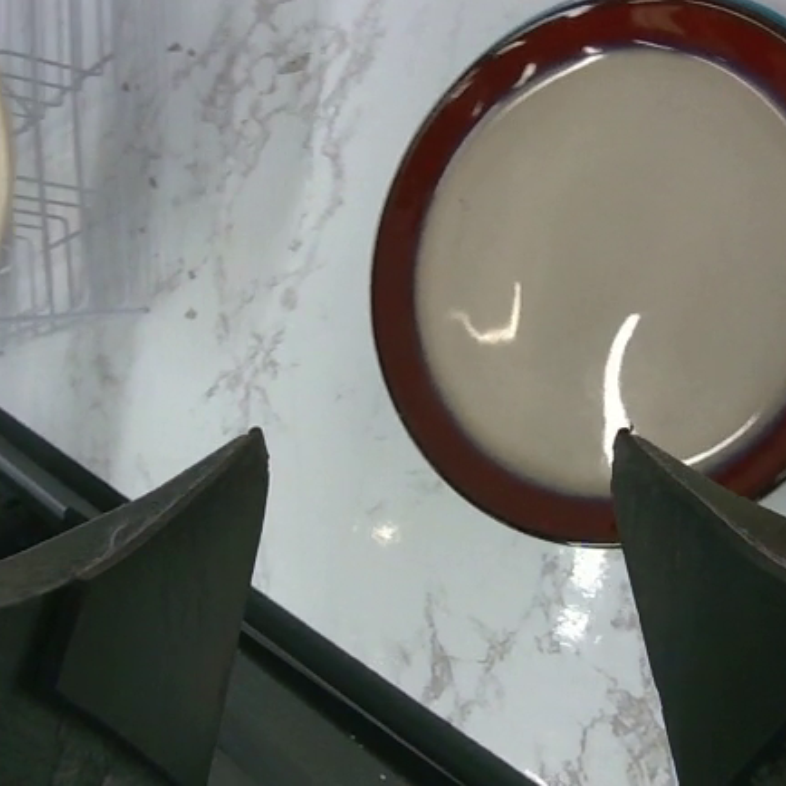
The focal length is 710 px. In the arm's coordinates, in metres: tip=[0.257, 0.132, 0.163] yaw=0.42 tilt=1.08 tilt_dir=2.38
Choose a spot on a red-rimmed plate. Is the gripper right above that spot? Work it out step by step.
Red-rimmed plate: at (632, 263)
Where the gripper would land: (671, 434)
Error right in the picture ≈ -0.005 m
Error up in the picture ≈ 0.062 m
Picture right, in the arm's axes = (cos(yaw), sin(yaw)) = (cos(0.42), sin(0.42)) = (0.913, 0.408)
Picture up, in the arm's axes = (-sin(yaw), cos(yaw)) = (-0.408, 0.913)
Move = error right × picture right + error up × picture up = -0.005 × (0.913, 0.408) + 0.062 × (-0.408, 0.913) = (-0.030, 0.055) m
Target = tip + move = (0.257, 0.132) + (-0.030, 0.055) = (0.227, 0.187) m
Length of the move = √((-0.030)² + 0.055²) = 0.063 m
Lined up (within 0.02 m)? 0.063 ≥ 0.02, so no
